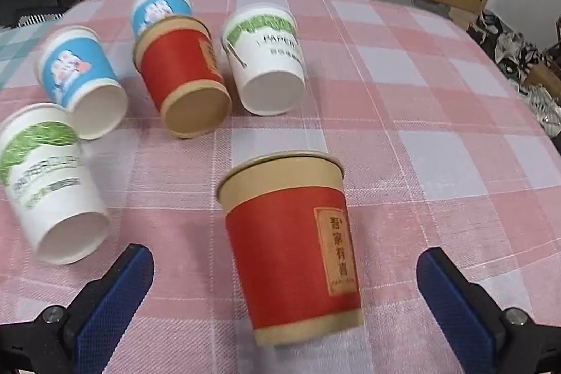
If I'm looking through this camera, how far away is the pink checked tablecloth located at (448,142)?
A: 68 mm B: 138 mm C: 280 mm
C: 280 mm
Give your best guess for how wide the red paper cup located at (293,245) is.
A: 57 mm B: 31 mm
A: 57 mm
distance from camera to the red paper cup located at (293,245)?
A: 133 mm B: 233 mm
A: 133 mm
